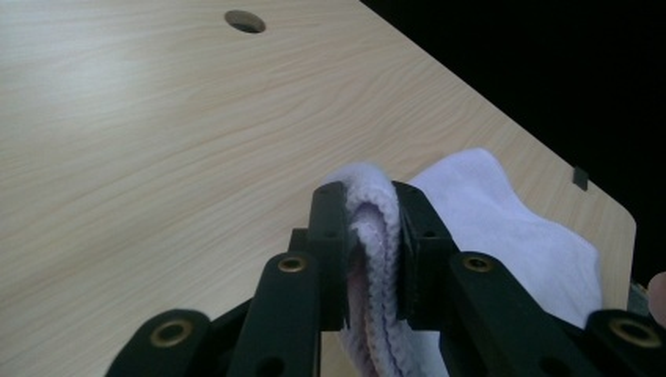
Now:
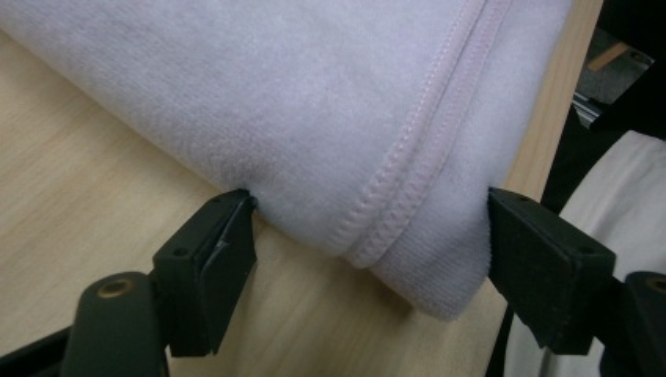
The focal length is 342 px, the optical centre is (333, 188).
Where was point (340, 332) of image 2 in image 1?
out of view
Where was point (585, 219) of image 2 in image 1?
out of view
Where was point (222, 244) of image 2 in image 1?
on the gripper
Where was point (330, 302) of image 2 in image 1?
out of view
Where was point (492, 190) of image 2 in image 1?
on the gripper
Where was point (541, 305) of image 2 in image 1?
on the gripper
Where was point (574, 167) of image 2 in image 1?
out of view
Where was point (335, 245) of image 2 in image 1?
out of view
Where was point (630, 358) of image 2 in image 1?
on the gripper
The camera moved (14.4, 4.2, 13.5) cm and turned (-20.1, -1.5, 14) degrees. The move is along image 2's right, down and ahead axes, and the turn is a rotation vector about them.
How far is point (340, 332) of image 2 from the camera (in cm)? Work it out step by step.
Match in image 1: out of view, so can't triangulate
Depth ≈ 12.2 cm
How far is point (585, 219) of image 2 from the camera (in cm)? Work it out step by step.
Match in image 1: out of view, so can't triangulate
Depth ≈ 20.2 cm
